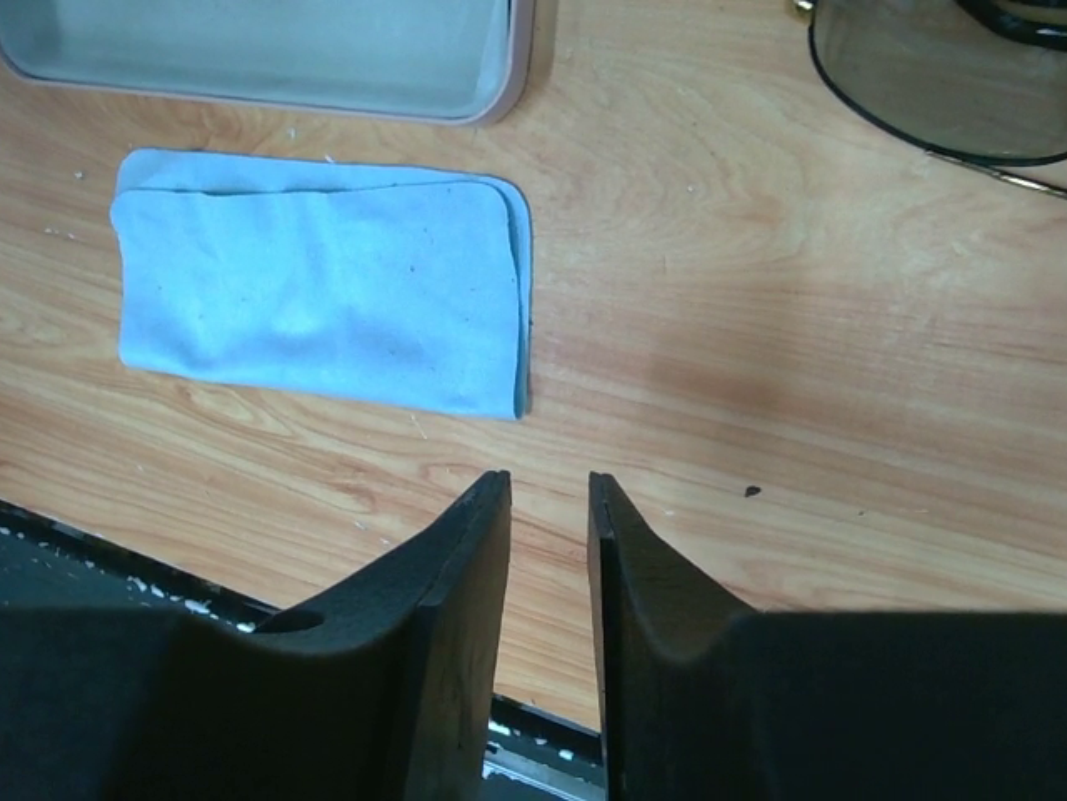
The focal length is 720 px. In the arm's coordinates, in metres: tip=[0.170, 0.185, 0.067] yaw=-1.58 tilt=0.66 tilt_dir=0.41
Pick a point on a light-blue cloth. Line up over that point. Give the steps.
Light-blue cloth: at (329, 279)
Spot straight below the gripper: (613, 415)
Error right in the image ≈ -0.086 m
Error up in the image ≈ 0.035 m
Image right, in the arm's axes = (cos(yaw), sin(yaw)) = (cos(-1.58), sin(-1.58)) = (-0.009, -1.000)
Image up, in the arm's axes = (-sin(yaw), cos(yaw)) = (1.000, -0.009)
Move = error right × image right + error up × image up = -0.086 × (-0.009, -1.000) + 0.035 × (1.000, -0.009) = (0.036, 0.086) m
New position = tip + move = (0.170, 0.185) + (0.036, 0.086) = (0.206, 0.271) m
Length of the move = √(0.036² + 0.086²) = 0.093 m
Lined up before moving (within 0.02 m)? 0.093 ≥ 0.02, so no
